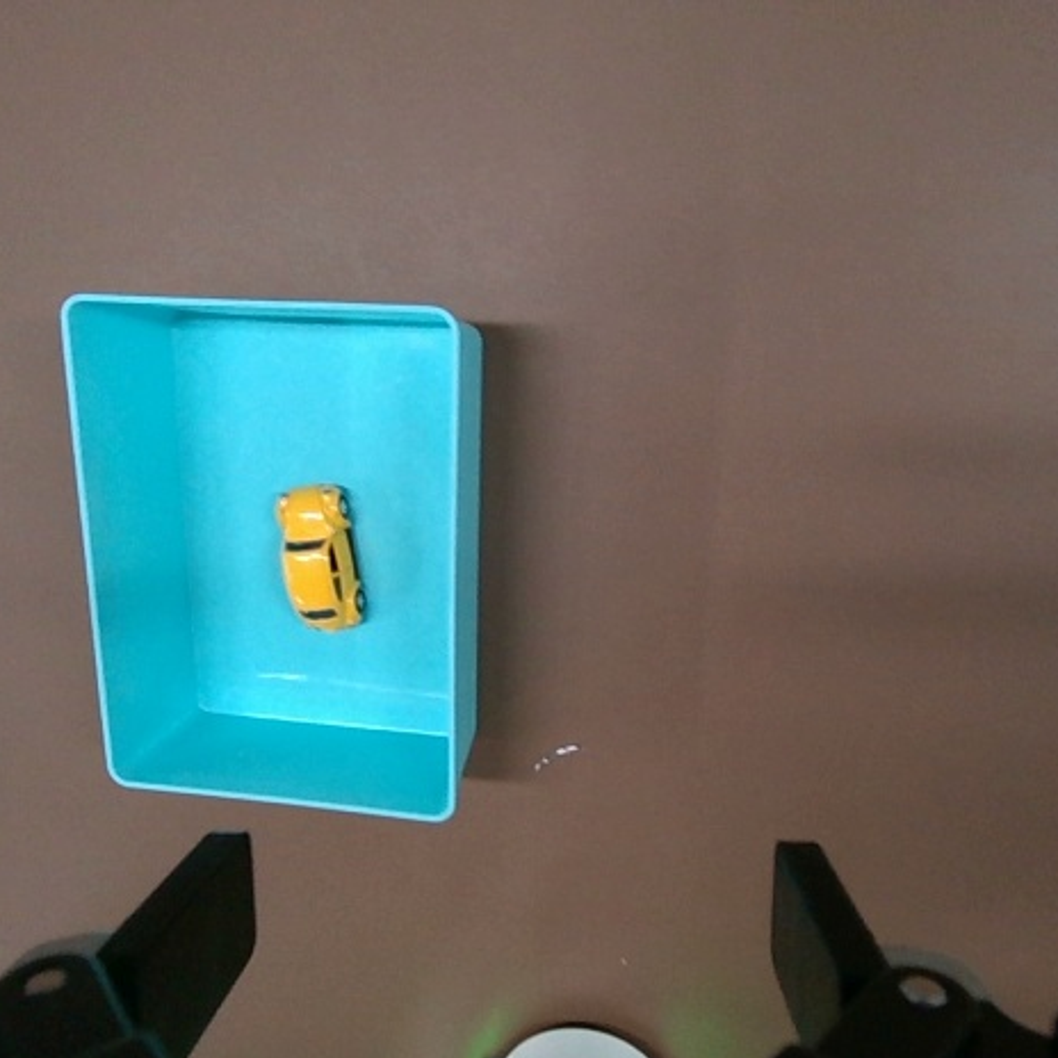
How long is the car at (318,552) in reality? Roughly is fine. 10 cm
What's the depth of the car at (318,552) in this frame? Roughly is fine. 60 cm
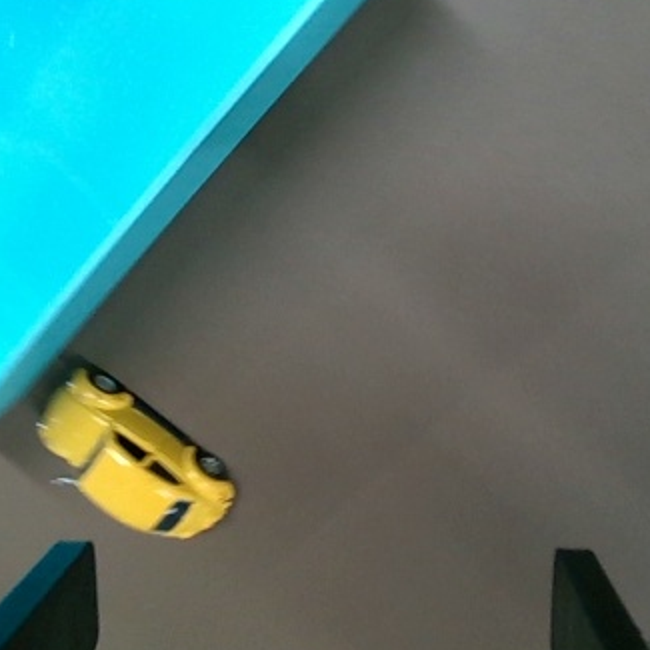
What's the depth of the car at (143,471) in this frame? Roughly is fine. 38 cm
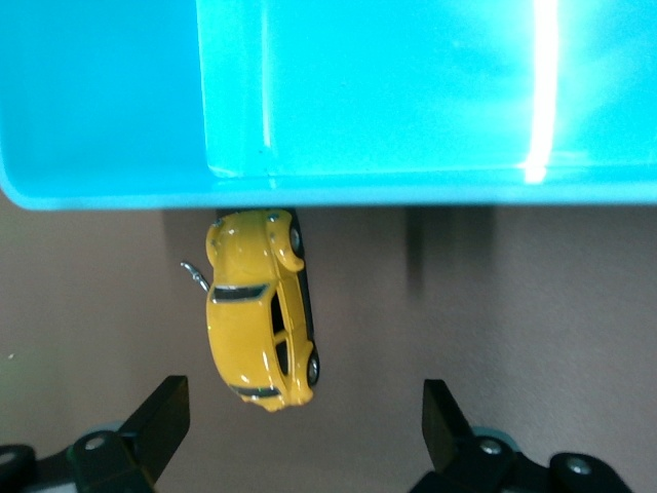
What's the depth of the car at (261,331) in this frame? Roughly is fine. 19 cm
